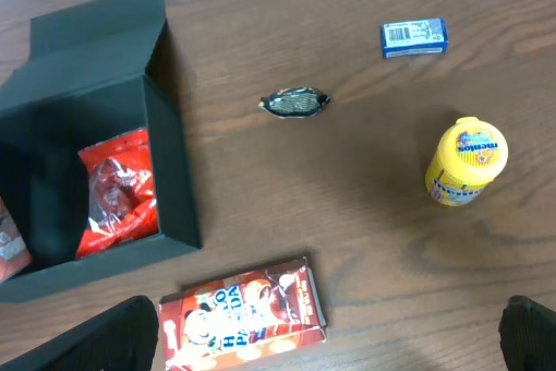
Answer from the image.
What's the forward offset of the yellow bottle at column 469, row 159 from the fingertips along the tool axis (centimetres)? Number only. 20.7
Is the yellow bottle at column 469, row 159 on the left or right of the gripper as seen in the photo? right
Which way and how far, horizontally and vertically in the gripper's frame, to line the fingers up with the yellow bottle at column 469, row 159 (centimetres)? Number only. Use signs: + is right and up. 11.6, -2.4
